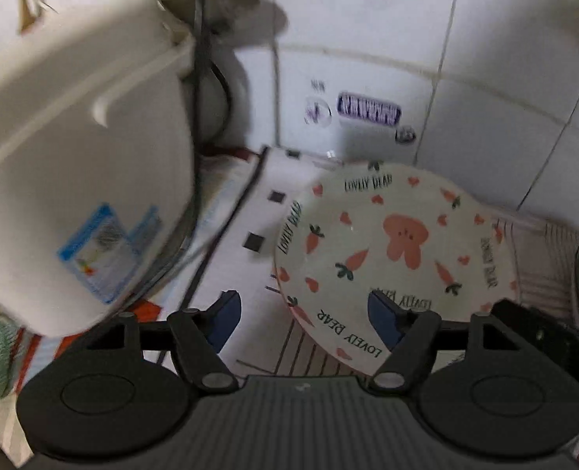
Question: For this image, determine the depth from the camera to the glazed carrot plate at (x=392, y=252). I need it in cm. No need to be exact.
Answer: Approx. 24 cm.

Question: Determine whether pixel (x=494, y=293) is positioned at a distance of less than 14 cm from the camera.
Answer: No.

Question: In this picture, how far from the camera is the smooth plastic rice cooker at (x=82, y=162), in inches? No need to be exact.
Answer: Approx. 5 in.

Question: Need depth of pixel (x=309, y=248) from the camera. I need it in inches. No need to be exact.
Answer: Approx. 9 in.

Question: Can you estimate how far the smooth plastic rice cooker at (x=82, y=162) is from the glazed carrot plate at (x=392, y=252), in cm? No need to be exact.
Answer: Approx. 23 cm.

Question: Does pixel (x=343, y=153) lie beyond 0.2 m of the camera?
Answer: Yes.

